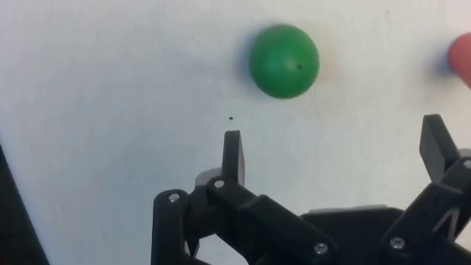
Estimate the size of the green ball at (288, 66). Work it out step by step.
Physical size: about 4.4 cm
Edges: (257, 35), (309, 87)
Size in pixels = sqrt((309 - 257)^2 + (87 - 35)^2) = 74 px
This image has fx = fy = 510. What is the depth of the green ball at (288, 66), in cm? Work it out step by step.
Depth = focal length * physical size / size in pixels = 510 * 4.4 / 74 = 30.3 cm
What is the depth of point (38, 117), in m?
0.36
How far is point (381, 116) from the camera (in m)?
0.37
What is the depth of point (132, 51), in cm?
33.5
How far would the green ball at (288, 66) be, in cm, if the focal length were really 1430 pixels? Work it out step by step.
Depth = focal length * physical size / size in pixels = 1430 * 4.4 / 74 = 85.0 cm
